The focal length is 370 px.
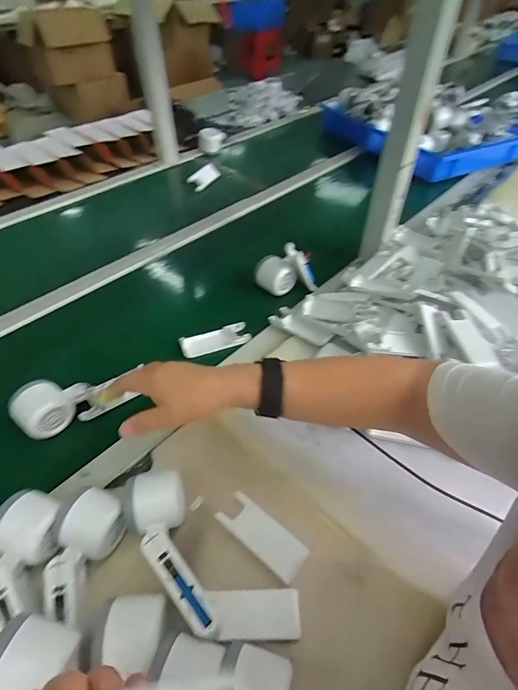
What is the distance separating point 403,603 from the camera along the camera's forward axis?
1.207ft

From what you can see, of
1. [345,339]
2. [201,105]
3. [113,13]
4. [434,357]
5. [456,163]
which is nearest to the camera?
[434,357]

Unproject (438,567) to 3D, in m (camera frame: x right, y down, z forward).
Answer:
(0.181, 0.225, 0.377)

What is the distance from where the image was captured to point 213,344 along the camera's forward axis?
1.970ft

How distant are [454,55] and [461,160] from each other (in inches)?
56.27

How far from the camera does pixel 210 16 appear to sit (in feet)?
7.260

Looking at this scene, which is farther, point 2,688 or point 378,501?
point 378,501

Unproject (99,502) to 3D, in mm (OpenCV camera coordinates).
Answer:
(-163, 161, 382)

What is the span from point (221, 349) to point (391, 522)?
0.335m

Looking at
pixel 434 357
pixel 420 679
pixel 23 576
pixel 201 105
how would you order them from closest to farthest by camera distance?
1. pixel 420 679
2. pixel 23 576
3. pixel 434 357
4. pixel 201 105

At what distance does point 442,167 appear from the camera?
0.941 meters

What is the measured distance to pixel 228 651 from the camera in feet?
1.043

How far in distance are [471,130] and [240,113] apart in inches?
28.13

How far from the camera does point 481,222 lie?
0.748 meters

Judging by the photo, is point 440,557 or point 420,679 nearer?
point 420,679

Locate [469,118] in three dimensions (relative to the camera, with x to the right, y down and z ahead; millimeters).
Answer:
(584, -631, 1039)

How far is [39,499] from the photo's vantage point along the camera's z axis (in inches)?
15.24

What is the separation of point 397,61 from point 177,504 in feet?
6.085

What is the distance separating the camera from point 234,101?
1343 millimetres

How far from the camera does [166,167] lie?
100.2 centimetres

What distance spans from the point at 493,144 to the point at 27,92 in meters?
2.474

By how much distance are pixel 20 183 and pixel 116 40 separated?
1.951 metres

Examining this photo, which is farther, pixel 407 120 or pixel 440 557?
pixel 407 120
